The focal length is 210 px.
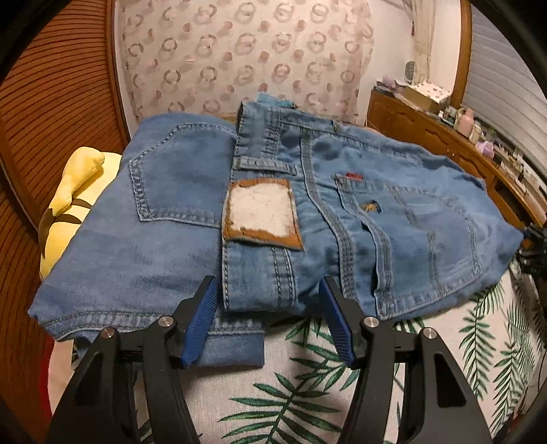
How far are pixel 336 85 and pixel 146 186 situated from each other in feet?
6.43

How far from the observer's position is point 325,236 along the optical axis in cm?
13.9

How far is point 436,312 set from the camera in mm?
134

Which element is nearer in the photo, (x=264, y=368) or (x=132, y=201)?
(x=264, y=368)

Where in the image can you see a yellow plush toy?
[68, 205]

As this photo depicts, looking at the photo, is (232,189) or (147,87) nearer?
(232,189)

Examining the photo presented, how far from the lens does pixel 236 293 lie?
10.7cm

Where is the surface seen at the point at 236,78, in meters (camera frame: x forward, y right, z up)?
(1.378, -0.263, 1.227)

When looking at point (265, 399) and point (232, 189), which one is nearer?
point (265, 399)

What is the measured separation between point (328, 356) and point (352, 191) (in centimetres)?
14.5

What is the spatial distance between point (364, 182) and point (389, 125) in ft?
5.89

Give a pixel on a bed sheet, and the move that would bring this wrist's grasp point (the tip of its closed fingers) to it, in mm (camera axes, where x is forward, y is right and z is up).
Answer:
(307, 392), offset (-31, 24, -66)

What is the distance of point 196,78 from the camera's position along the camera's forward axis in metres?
1.31

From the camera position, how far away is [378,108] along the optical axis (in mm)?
1523

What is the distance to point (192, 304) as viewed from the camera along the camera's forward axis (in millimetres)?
85

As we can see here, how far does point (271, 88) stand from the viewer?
1.48 m

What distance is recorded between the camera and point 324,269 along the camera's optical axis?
12.9 centimetres

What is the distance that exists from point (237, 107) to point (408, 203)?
1754 millimetres

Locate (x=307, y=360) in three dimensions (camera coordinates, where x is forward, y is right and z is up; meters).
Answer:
(0.115, 0.025, -0.084)
